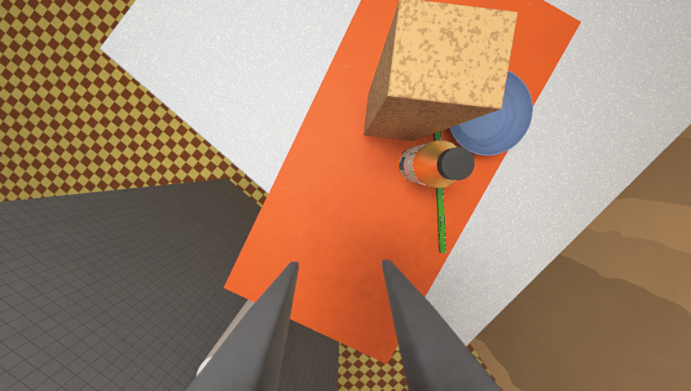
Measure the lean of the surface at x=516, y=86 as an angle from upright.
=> 38°
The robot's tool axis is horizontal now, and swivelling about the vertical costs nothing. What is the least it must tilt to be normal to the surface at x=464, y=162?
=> 90°
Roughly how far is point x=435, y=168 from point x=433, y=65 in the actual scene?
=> 113 millimetres
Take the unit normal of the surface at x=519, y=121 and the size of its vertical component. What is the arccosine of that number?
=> 48°
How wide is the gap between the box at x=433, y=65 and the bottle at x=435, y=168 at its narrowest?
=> 9 millimetres
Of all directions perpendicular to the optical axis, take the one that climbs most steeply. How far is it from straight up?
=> 84°
